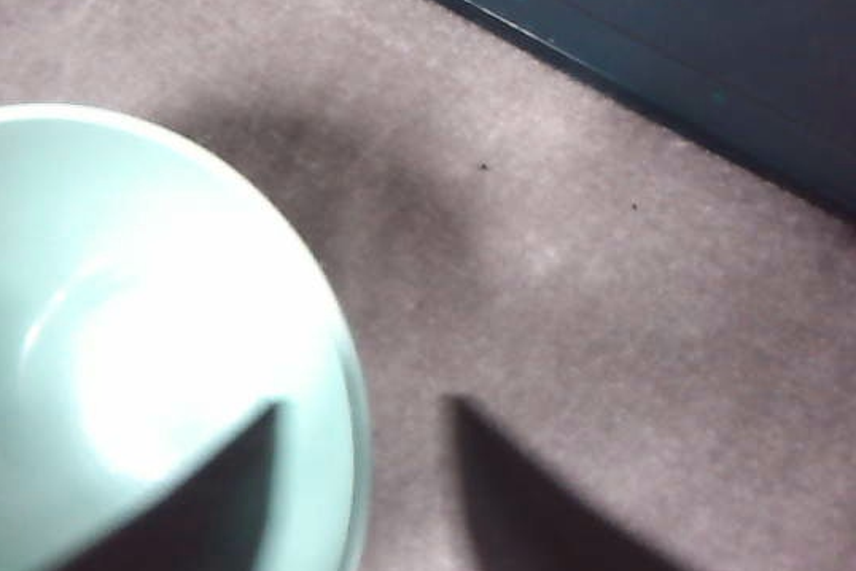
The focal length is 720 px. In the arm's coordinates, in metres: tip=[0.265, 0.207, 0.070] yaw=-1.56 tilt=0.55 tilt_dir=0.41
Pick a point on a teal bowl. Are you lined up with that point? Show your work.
Teal bowl: pixel (80, 301)
Spot straight below the gripper: (368, 419)
Gap right in the image ≈ -0.075 m
Gap up in the image ≈ 0.022 m
Image right, in the arm's axes = (cos(yaw), sin(yaw)) = (cos(-1.56), sin(-1.56)) = (0.011, -1.000)
Image up, in the arm's axes = (-sin(yaw), cos(yaw)) = (1.000, 0.011)
Move = gap right × image right + gap up × image up = -0.075 × (0.011, -1.000) + 0.022 × (1.000, 0.011) = (0.021, 0.075) m
Goal = tip + move = (0.265, 0.207) + (0.021, 0.075) = (0.286, 0.282) m
Distance to move = √(0.021² + 0.075²) = 0.078 m
Lined up (within 0.02 m)? 0.078 ≥ 0.02, so no
